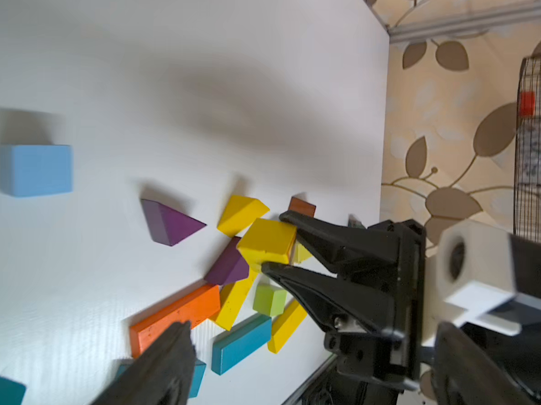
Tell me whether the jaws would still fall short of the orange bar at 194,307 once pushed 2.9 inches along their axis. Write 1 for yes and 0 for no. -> 1
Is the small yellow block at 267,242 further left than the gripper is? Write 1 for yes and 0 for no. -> 1
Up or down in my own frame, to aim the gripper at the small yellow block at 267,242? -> Down
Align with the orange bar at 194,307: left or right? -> Left
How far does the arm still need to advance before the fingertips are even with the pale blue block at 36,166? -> 4.1 inches
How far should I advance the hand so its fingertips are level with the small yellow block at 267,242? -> 3.5 inches
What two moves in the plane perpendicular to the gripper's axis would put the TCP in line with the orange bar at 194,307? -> Left 4.8 inches and down 6.8 inches
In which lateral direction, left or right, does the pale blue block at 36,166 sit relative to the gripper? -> Left
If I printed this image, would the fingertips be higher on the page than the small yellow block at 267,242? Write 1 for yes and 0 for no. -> 0
